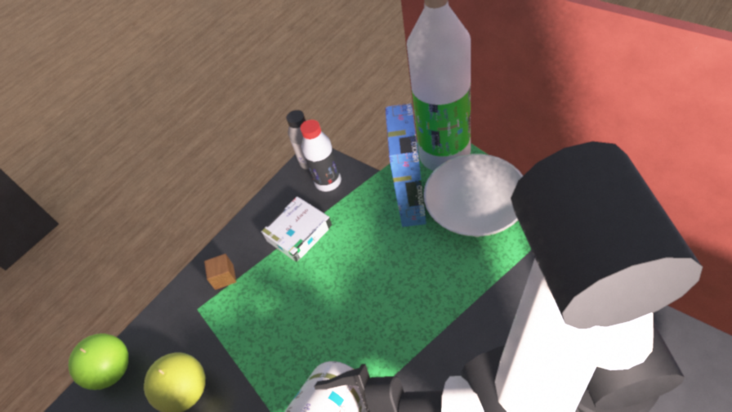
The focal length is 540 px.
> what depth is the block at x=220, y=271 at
82.5 centimeters
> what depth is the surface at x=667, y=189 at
101.9 centimeters
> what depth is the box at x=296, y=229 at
86.2 centimeters
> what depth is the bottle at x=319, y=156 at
86.3 centimeters
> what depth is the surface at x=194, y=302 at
84.2 centimeters
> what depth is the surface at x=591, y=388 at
58.7 centimeters
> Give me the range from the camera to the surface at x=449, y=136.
84.9 centimeters
